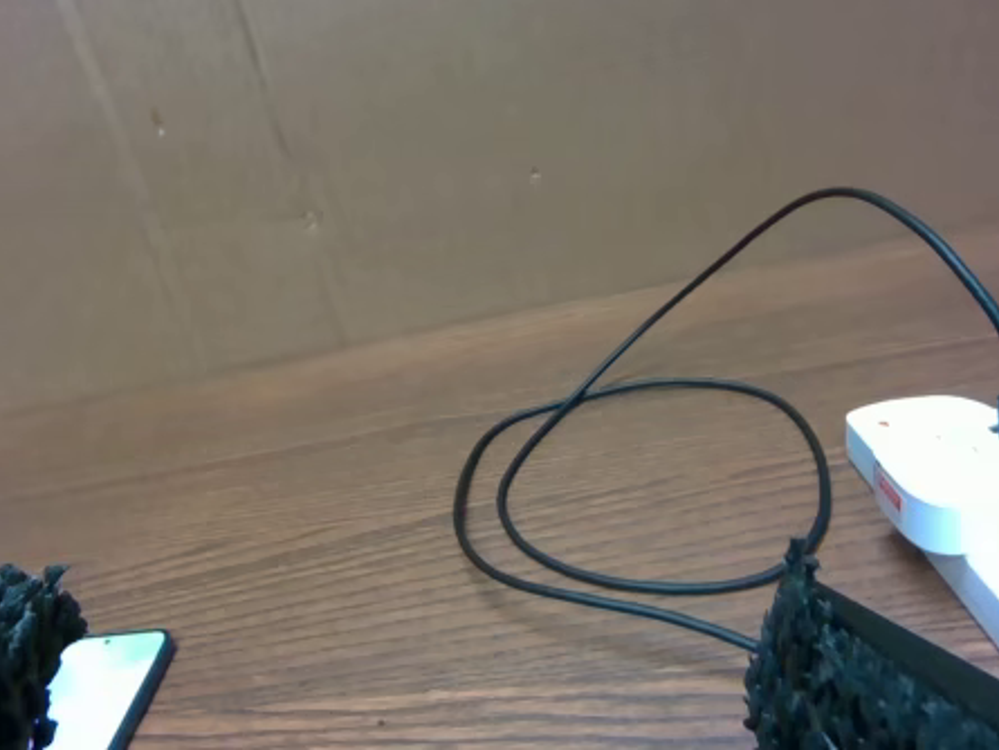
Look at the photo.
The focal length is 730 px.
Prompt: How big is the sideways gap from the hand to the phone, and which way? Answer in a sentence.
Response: Relative to the jaws, the side-to-side position of the phone is 0.153 metres left.

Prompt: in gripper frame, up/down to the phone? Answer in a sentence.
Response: In the gripper frame, the vertical correction needed to align with the phone is 0.228 metres down.

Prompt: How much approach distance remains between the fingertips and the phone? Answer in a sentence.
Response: Along the tool axis, the phone sits beyond the tool tip by 0.192 metres.

